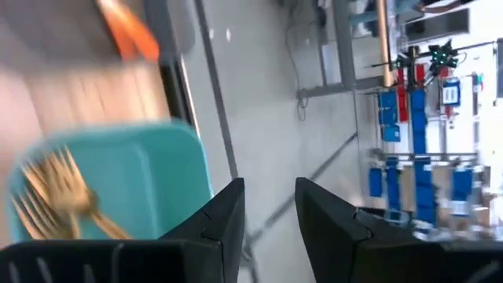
| distance from fingertips to the teal bin near (134, 181) | 20.8cm |
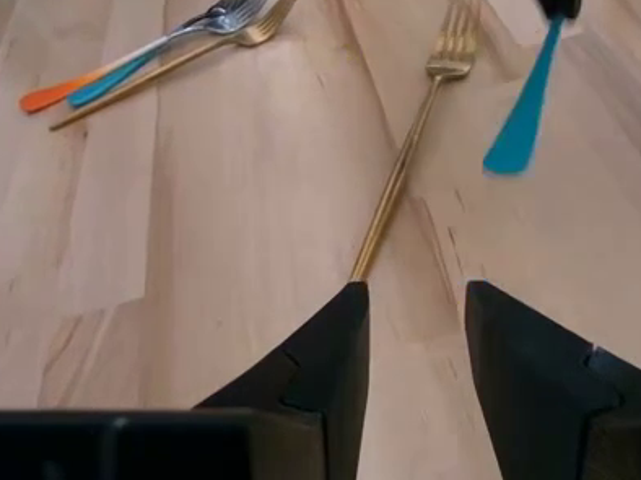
| distance from fingertips to the gold fork near (409, 158) | 17.5cm |
